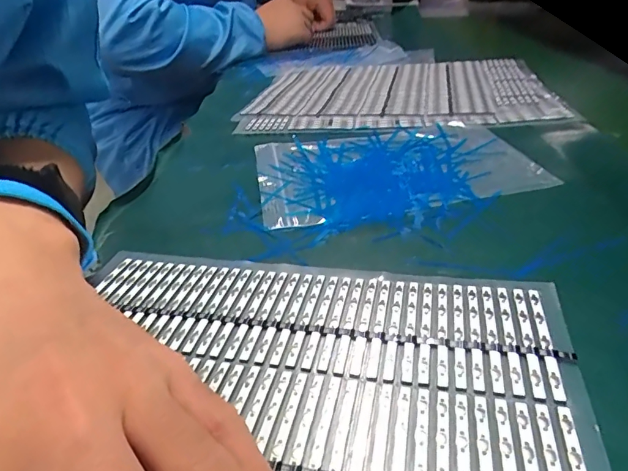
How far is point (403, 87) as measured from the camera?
1.683ft

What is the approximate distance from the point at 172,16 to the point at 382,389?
25.60 inches

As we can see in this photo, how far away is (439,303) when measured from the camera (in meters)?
0.204

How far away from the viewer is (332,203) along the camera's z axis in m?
0.296

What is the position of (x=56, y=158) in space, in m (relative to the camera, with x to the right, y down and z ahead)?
(-0.165, -0.050, 0.290)

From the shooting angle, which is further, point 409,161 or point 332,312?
point 409,161

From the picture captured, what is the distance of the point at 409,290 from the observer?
0.699 feet

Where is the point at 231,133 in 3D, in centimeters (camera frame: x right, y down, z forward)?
(-8.1, -10.0, 44.1)

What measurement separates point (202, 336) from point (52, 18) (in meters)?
0.208

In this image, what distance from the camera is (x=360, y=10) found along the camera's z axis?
3.559ft

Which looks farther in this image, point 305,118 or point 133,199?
point 305,118

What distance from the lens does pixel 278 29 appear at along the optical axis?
2.583 feet

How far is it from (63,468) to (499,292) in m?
0.178

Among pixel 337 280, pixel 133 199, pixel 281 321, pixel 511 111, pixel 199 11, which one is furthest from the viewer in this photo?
pixel 199 11

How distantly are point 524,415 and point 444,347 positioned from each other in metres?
0.037

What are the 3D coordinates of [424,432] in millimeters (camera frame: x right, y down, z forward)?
(37, 66, 151)

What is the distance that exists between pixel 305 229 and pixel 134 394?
0.159m

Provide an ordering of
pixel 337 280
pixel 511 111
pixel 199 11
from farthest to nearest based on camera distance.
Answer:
pixel 199 11
pixel 511 111
pixel 337 280

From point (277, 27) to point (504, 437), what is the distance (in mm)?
780

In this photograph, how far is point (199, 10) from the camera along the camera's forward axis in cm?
68.7

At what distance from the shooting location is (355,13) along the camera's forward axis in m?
1.082

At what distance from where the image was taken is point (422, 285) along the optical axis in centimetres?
21.5

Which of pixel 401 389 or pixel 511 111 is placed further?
pixel 511 111
